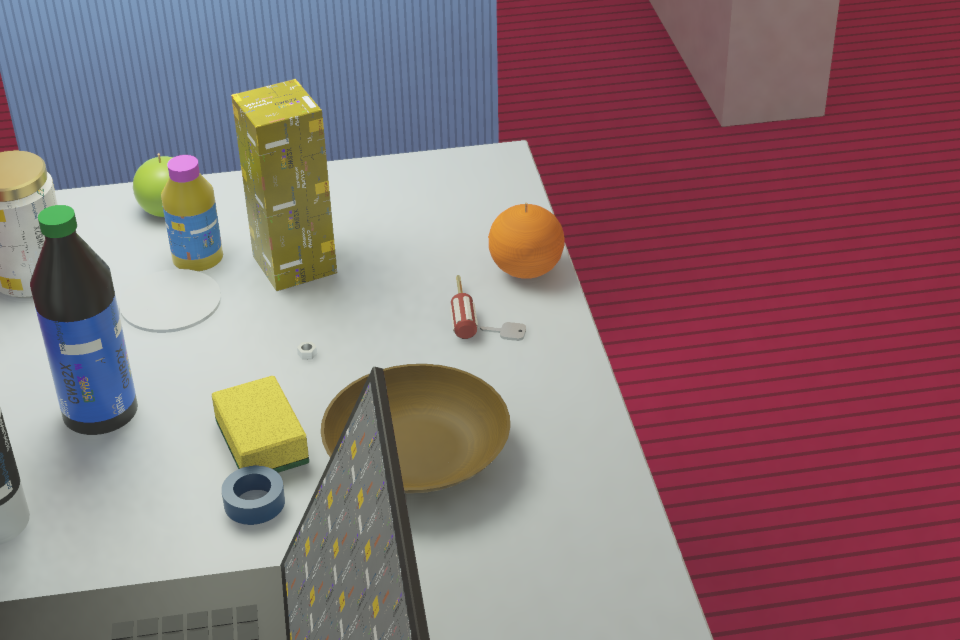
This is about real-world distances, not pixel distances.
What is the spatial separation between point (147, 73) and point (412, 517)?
852mm

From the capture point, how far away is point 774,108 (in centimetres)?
297.0

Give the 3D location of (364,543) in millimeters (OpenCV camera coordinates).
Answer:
(-79, 153, 1061)

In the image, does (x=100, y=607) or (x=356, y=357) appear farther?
(x=356, y=357)

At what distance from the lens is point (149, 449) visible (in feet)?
4.498

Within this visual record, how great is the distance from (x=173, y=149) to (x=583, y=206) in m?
0.978

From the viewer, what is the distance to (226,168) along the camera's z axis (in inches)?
79.33

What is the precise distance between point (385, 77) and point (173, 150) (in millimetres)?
287

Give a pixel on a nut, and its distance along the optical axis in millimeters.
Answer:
[307, 350], 1476 millimeters

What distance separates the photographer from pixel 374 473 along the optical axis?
1075mm

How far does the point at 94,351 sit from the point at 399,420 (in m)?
0.272

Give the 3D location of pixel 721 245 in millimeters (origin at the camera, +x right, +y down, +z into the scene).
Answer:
(415, -128, 2671)

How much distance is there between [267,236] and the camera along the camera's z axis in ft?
4.978

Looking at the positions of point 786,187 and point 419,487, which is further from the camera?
point 786,187

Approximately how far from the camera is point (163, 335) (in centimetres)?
149.9

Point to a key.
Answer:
[509,331]

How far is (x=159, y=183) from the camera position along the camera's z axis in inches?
63.81

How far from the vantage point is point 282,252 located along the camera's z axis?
1.528 m

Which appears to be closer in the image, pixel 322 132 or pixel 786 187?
pixel 322 132
